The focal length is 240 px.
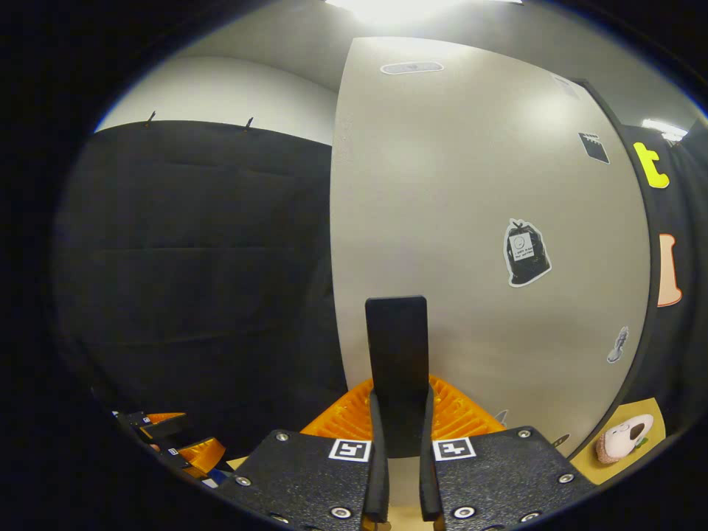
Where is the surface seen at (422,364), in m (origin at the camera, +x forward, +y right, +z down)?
(0.116, 0.036, 0.063)

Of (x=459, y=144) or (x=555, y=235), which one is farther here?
(x=459, y=144)

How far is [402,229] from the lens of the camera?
0.567 feet

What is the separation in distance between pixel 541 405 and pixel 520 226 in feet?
0.541

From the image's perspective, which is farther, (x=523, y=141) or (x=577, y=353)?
(x=523, y=141)

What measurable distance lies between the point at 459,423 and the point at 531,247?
0.431ft

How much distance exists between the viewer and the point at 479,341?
5.53 inches

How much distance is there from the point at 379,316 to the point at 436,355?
76 millimetres

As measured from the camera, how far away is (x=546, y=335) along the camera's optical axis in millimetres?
114

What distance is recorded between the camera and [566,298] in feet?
0.355

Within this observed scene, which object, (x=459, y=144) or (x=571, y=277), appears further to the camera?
(x=459, y=144)

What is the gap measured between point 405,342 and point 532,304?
0.305 feet

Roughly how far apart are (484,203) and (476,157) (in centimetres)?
4.5

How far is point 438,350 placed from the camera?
15.8 centimetres

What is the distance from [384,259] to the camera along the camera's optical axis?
180 millimetres

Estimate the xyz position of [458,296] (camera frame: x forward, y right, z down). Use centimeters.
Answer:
(15.0, 7.2, 2.5)

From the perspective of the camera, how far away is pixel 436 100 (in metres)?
0.158

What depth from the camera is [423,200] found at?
164mm

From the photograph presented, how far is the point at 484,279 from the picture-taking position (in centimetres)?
14.0

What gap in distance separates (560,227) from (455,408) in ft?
0.488

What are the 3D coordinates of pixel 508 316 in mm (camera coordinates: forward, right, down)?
(130, 103, 40)
